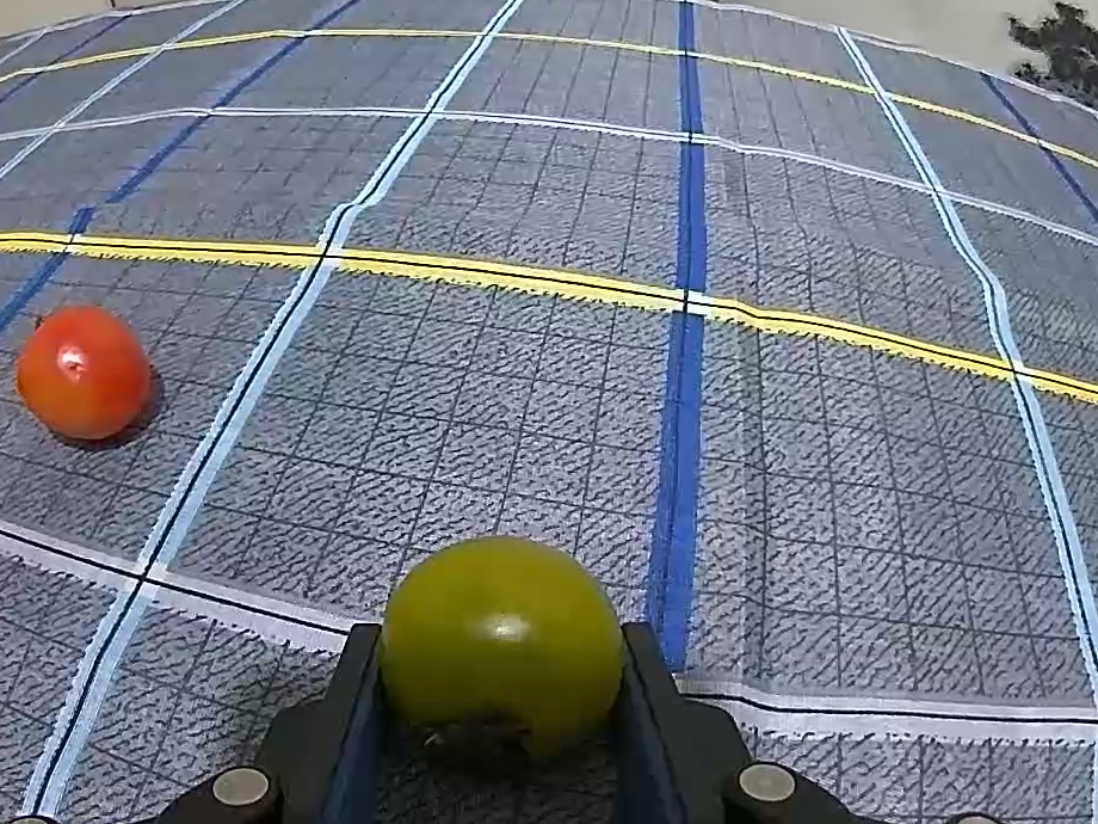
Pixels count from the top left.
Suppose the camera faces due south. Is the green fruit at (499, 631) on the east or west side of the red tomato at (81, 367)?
west
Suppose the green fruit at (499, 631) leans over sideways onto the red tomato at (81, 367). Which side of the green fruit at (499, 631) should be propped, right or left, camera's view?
left
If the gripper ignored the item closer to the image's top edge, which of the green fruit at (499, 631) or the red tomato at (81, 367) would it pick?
the green fruit
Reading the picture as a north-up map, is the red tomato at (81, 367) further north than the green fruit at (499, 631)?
yes
